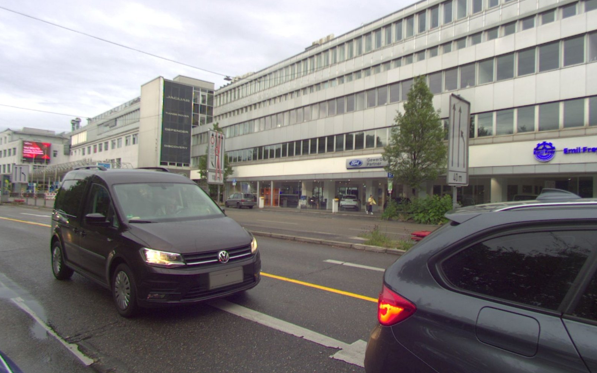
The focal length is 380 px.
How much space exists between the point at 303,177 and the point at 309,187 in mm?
5950

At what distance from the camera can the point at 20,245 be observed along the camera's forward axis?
10.1m

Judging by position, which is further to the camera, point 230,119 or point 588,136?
point 230,119

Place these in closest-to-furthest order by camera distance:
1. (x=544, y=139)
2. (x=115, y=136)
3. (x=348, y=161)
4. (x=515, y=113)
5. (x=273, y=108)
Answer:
(x=544, y=139) < (x=515, y=113) < (x=348, y=161) < (x=273, y=108) < (x=115, y=136)

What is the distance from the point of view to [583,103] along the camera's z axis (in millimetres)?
23237

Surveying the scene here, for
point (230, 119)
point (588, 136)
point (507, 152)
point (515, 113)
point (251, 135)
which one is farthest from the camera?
point (230, 119)

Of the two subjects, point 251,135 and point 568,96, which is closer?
point 568,96

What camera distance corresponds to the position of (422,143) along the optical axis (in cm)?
2409

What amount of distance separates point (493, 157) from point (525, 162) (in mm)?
1936

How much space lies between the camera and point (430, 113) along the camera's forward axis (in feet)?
82.1

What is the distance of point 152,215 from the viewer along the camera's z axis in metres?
5.96

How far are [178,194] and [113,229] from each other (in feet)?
5.80

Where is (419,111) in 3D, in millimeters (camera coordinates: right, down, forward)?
(7950, -4756, 24428)

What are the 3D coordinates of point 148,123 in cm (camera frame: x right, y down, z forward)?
(-2454, -1009, 6200)

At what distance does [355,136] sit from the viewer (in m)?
35.8

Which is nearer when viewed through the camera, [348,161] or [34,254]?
[34,254]

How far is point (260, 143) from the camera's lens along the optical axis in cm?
4586

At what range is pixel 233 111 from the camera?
195ft

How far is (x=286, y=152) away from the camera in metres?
50.8

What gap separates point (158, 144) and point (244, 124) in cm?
1652

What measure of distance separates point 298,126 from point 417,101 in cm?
1652

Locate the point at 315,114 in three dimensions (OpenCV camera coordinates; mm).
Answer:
(1737, -7344, 39443)

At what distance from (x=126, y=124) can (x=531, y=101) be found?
6695 centimetres
